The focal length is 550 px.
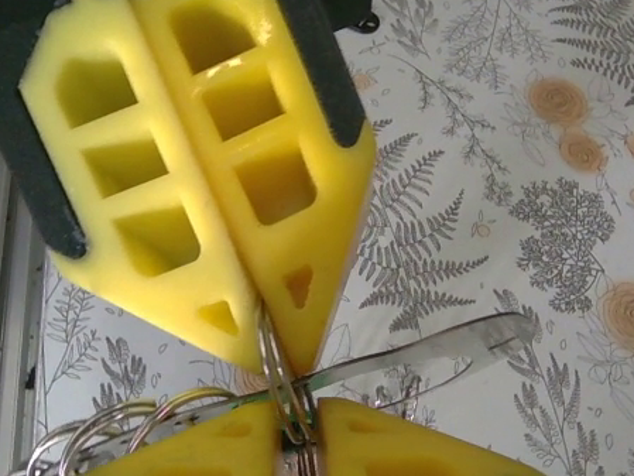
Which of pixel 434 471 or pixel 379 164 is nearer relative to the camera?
pixel 434 471

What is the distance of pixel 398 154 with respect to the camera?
335 millimetres

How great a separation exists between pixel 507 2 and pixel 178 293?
0.404 meters

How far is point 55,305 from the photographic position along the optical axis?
0.914 ft

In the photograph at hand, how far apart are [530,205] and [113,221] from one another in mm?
291

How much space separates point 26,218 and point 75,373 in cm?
10.1

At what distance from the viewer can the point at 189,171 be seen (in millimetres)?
79

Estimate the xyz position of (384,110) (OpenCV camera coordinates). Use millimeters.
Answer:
(43, -81, 350)

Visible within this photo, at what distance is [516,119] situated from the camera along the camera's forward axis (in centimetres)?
35.4

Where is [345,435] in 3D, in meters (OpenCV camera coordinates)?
(0.004, 0.027, 0.077)

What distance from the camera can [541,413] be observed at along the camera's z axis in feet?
0.895

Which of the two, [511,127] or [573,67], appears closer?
[511,127]

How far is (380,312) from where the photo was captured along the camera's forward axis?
290mm

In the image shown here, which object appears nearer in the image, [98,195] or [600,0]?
[98,195]

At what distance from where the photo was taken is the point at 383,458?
7.3 cm

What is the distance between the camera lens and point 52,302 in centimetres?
27.9

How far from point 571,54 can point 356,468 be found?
1.280 ft
